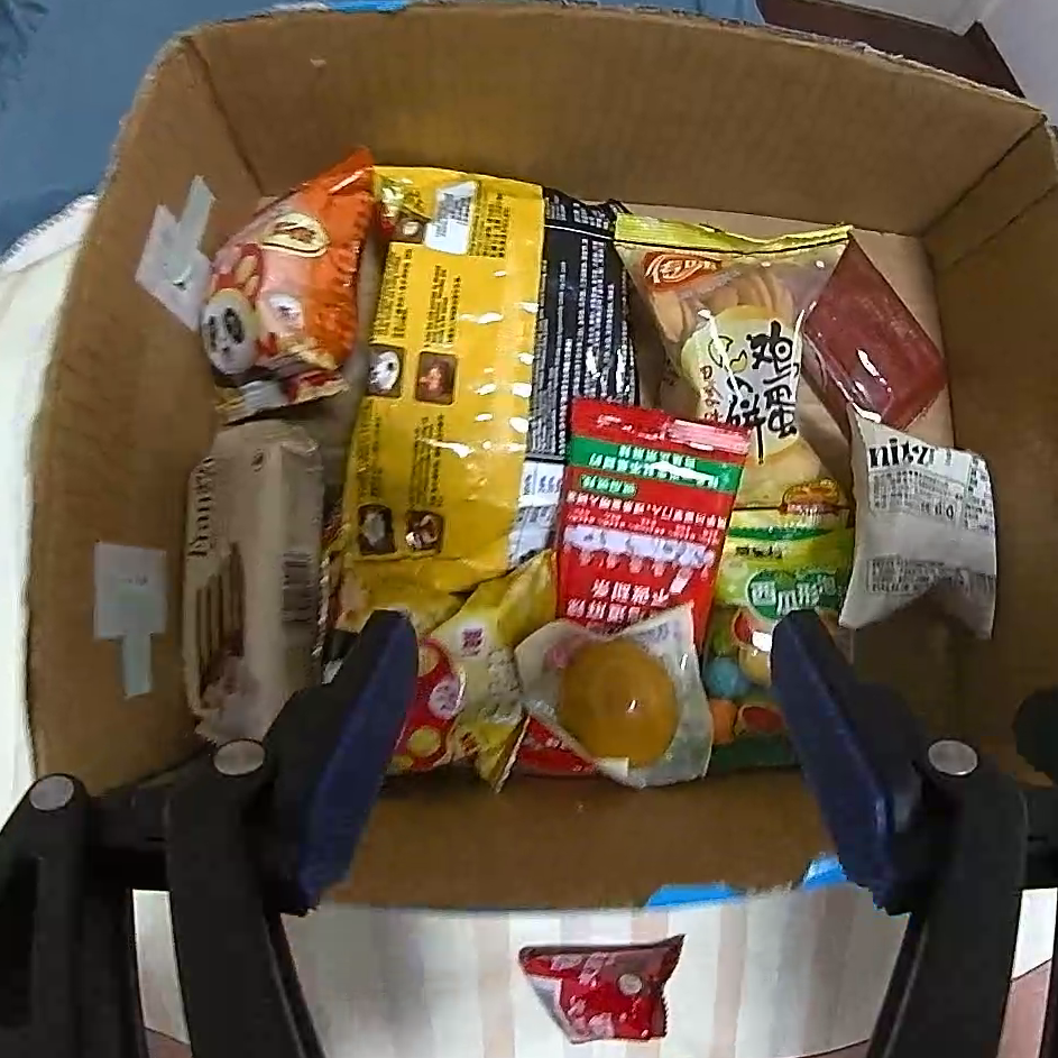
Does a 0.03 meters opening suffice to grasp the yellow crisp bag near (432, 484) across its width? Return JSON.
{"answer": false}

